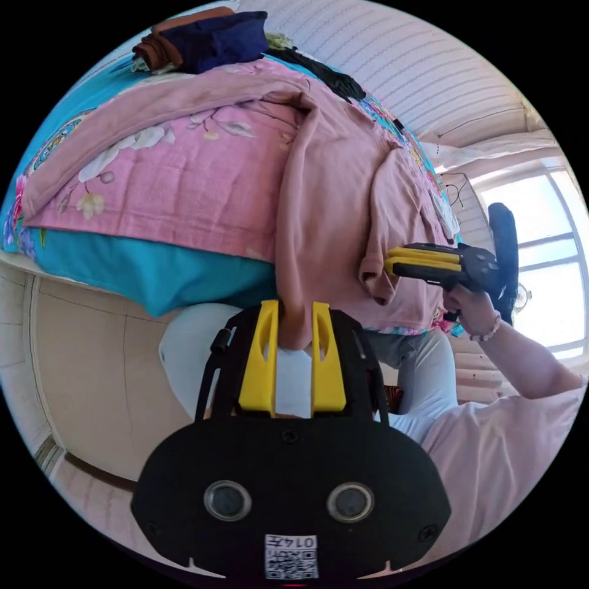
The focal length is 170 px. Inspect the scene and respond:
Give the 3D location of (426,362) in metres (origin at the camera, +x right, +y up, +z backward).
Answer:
(0.430, -0.207, -0.453)

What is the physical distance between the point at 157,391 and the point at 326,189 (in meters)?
0.902

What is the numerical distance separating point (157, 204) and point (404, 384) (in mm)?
706

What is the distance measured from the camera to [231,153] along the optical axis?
0.162 metres

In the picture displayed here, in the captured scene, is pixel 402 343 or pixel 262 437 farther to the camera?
pixel 402 343

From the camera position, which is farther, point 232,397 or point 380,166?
point 380,166

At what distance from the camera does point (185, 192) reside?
0.465ft

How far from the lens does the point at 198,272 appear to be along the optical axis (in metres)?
0.179

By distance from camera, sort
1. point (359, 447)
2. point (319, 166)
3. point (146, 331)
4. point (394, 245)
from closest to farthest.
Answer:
point (359, 447), point (319, 166), point (394, 245), point (146, 331)

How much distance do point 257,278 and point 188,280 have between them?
3.28 inches

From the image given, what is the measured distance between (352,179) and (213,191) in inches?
9.06

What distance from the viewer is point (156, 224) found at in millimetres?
135

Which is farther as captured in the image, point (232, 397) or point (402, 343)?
point (402, 343)

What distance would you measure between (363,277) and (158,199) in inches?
10.97

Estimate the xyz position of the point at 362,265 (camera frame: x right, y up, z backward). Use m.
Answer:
(0.095, 0.050, -0.236)

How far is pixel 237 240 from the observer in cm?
18.1

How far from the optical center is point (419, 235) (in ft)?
1.336

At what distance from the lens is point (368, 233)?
25.1 centimetres

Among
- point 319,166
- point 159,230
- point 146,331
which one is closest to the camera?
point 159,230

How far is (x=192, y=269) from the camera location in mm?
174

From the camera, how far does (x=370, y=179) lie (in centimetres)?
28.1

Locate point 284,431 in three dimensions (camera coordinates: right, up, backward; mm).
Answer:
(-4, -43, -47)

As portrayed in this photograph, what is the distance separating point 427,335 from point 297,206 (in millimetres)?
648
